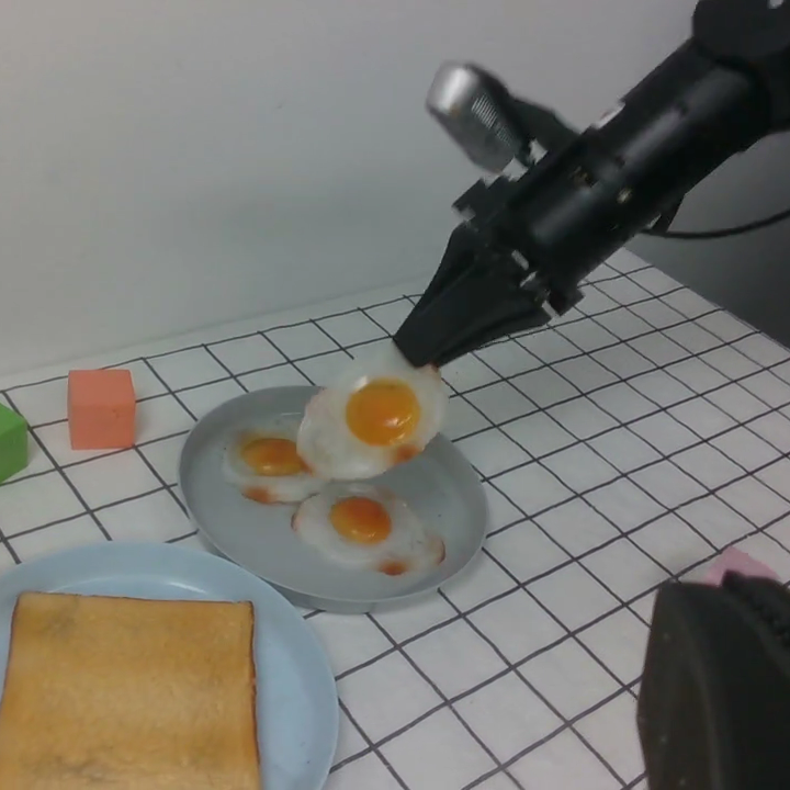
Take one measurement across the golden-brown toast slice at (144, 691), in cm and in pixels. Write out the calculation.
Actual size ~ 11.1 cm
Edge pixels: (3, 691), (255, 691)
Apparent size = 255 - 3 = 252 px
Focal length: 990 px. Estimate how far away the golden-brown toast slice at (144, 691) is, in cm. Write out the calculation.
Depth = focal length * actual size / apparent size = 990 * 11.1 / 252 = 43.6 cm
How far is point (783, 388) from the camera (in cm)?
83.6
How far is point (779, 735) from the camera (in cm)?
8.7
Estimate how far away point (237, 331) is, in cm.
74.8
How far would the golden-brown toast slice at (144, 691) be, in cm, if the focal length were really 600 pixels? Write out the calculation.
Depth = focal length * actual size / apparent size = 600 * 11.1 / 252 = 26.4 cm
